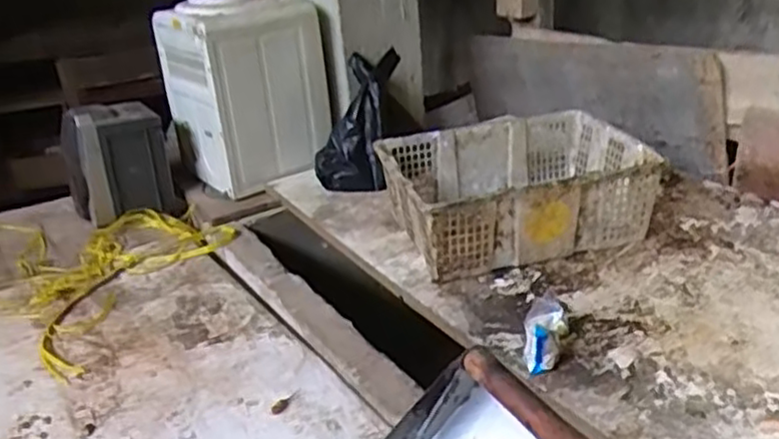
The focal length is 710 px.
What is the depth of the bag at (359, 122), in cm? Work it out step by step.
Edge pixels: (359, 53), (342, 192)
Actual size: about 32.2 cm
Size in pixels = sqrt((359 - 342)^2 + (192 - 53)^2) = 140 px
Depth = focal length * actual size / size in pixels = 710 * 32.2 / 140 = 163.3 cm
